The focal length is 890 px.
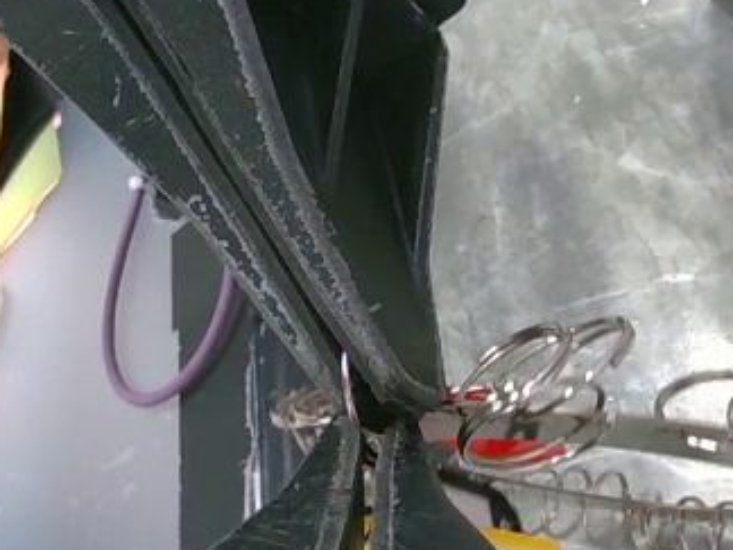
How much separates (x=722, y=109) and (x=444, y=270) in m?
0.122

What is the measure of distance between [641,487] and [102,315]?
0.361 meters

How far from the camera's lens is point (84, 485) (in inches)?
19.02

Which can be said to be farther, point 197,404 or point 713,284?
point 197,404

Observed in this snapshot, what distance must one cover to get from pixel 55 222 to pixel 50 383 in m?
0.133

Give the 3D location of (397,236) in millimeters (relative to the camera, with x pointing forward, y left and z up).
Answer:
(153, -5, 6)

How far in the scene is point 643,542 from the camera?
0.264 metres

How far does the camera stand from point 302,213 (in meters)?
0.131

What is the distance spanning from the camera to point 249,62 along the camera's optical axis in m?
0.128

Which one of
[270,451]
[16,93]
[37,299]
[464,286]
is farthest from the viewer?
[16,93]

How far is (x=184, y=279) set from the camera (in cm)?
48.6

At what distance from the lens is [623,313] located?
29.7 cm

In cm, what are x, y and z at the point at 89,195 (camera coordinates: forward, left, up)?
(60.8, 18.6, 5.3)

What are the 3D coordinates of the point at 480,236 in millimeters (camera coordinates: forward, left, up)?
(356, -46, 15)

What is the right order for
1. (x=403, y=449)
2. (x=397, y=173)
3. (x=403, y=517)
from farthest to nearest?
(x=397, y=173), (x=403, y=449), (x=403, y=517)

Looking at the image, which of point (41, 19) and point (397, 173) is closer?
point (41, 19)

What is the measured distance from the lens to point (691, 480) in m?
0.264

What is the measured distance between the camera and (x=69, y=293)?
579mm

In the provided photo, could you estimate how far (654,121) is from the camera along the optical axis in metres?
0.318

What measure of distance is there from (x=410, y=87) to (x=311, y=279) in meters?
0.055

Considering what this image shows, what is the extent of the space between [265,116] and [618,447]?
0.194 m

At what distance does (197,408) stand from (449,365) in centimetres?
15.0

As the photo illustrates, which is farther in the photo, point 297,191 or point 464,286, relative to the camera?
point 464,286
